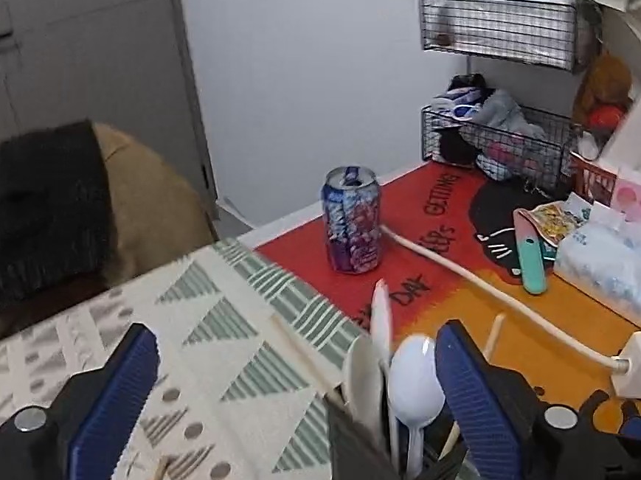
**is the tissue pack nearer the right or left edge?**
right

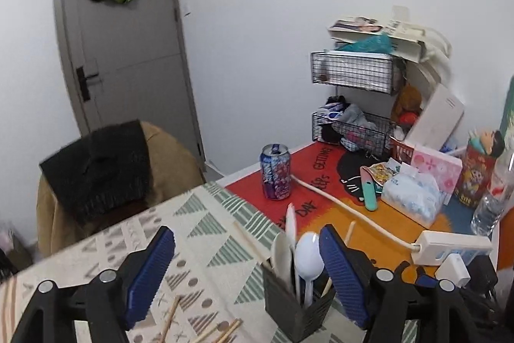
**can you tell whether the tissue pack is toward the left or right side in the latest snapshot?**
right

